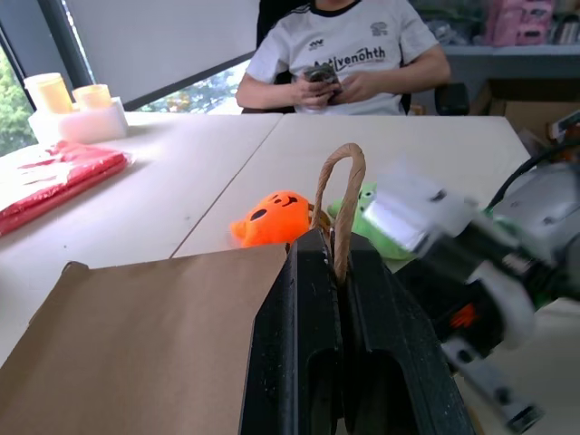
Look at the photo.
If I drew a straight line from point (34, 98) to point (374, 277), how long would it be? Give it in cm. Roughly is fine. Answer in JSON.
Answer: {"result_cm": 75}
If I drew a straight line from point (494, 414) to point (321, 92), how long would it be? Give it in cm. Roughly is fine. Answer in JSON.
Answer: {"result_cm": 86}
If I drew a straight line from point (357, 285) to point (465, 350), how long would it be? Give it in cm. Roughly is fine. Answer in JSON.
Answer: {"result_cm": 13}
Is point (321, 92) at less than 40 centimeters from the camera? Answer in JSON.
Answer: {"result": false}
